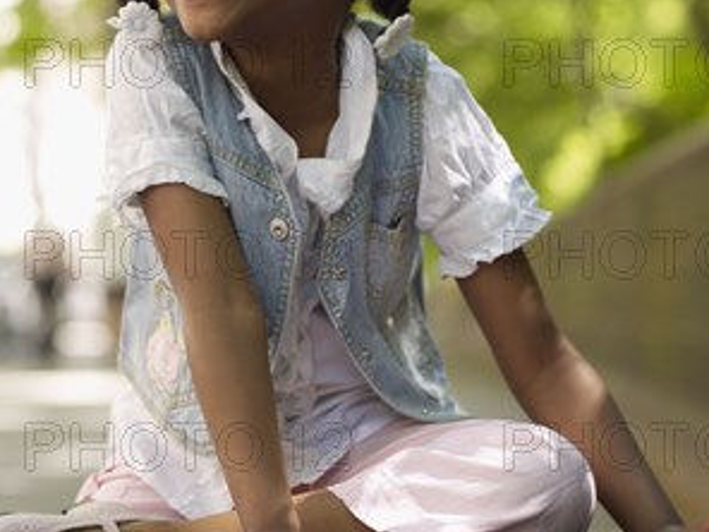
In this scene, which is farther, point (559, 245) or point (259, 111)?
point (559, 245)

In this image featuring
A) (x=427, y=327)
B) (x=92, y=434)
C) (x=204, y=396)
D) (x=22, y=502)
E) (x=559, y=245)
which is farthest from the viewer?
(x=559, y=245)

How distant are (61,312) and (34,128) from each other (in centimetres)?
2149

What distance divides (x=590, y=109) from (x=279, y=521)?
23.2 m

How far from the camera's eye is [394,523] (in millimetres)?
2613

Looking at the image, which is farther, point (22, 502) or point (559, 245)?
point (559, 245)

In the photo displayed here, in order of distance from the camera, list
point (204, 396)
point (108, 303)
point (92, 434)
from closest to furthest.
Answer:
1. point (204, 396)
2. point (92, 434)
3. point (108, 303)

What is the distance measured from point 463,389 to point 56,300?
20370 mm

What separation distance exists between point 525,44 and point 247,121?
20110 mm

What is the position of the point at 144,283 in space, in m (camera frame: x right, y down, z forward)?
(-0.28, 0.02, 3.05)

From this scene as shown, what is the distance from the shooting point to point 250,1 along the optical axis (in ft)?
9.43

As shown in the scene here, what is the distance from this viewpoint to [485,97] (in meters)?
24.0

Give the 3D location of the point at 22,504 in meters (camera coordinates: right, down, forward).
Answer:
(-1.13, 0.81, 7.92)

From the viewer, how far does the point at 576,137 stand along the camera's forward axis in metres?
26.6

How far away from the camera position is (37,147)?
52.8 meters

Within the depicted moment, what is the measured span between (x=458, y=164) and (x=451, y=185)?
0.03 m

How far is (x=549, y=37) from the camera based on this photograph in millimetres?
26856

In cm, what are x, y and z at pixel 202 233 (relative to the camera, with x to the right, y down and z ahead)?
(-18, -4, 275)

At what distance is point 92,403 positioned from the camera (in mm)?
15308

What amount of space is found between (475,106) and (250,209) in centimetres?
37

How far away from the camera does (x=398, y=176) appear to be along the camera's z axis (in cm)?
299

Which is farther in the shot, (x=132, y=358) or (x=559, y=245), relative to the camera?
(x=559, y=245)

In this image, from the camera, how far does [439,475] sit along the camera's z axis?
8.71 feet
